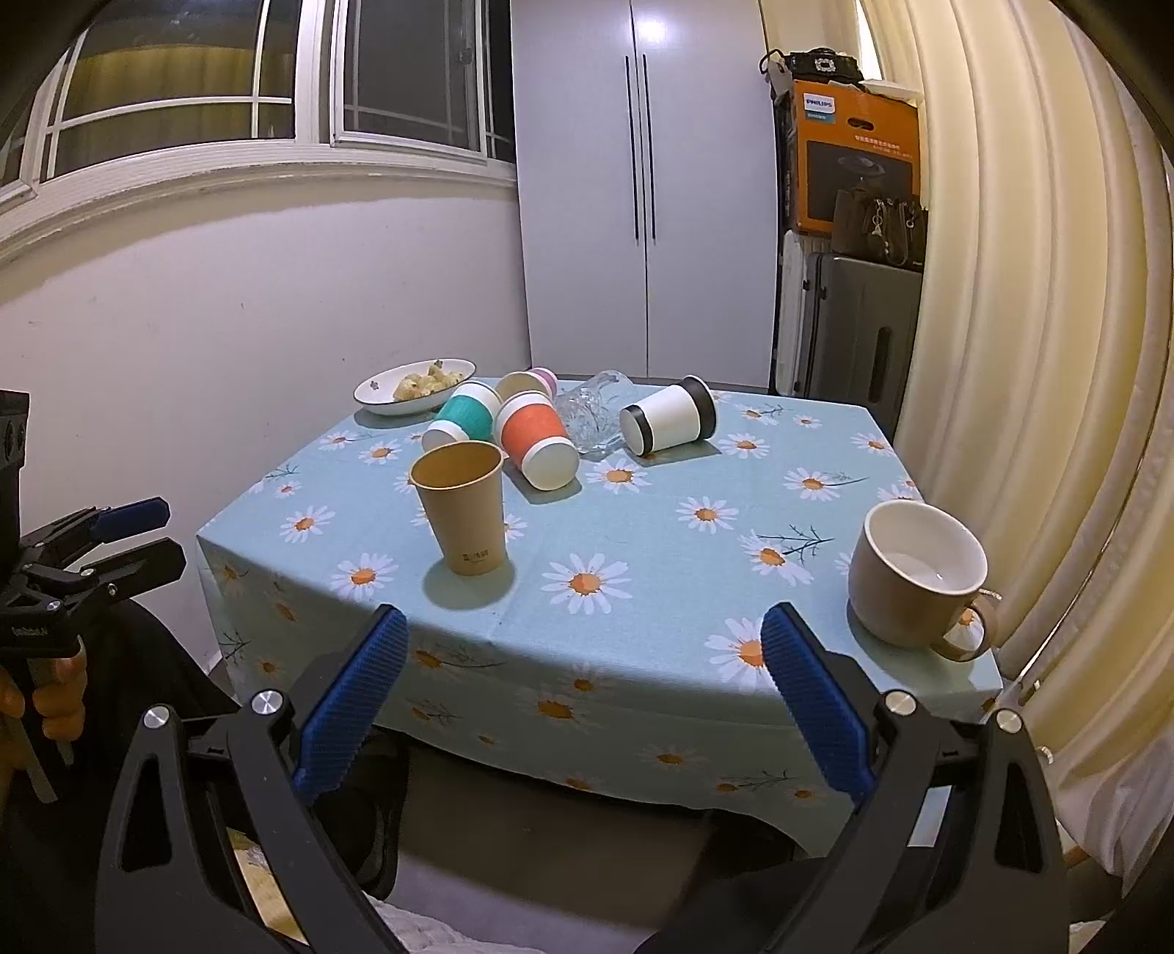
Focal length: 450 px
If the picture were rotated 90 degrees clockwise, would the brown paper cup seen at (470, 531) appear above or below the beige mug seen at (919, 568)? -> above
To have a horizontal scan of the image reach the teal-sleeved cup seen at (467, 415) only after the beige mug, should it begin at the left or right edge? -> right
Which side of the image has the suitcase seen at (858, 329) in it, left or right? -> right
